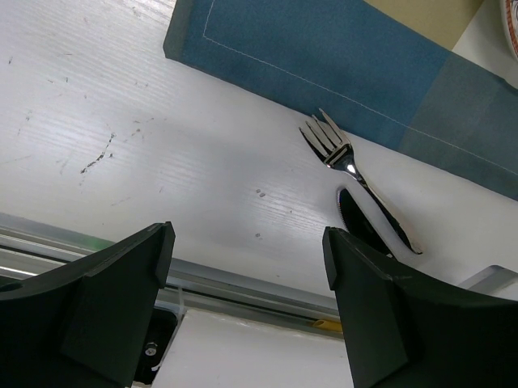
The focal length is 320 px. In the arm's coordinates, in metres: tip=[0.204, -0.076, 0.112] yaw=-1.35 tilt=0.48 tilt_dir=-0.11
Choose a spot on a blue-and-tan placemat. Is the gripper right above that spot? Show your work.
Blue-and-tan placemat: pixel (324, 56)
Going straight down, the gripper lands at: (228, 161)
Offset right in the picture ≈ 0.068 m
Offset up in the picture ≈ 0.074 m
Picture right, in the arm's axes = (cos(yaw), sin(yaw)) = (cos(-1.35), sin(-1.35)) = (0.219, -0.976)
Picture up, in the arm's axes = (-sin(yaw), cos(yaw)) = (0.976, 0.219)
Move = offset right · picture right + offset up · picture up = 0.068 · (0.219, -0.976) + 0.074 · (0.976, 0.219) = (0.087, -0.050) m
Target = tip + move = (0.204, -0.076) + (0.087, -0.050) = (0.291, -0.126) m
Distance to move = √(0.087² + (-0.050)²) = 0.100 m
Lined up (within 0.02 m)? 0.100 ≥ 0.02, so no
